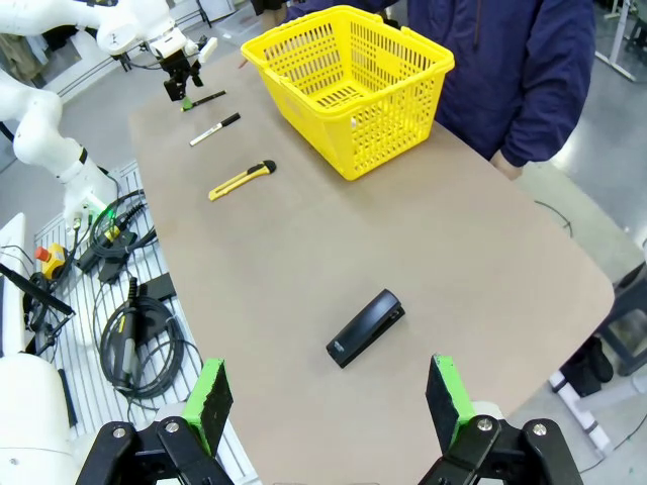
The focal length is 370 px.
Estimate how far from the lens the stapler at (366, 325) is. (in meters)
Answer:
Estimated at 0.459 meters.
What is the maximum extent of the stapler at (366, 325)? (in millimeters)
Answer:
Around 115 millimeters, longest side.
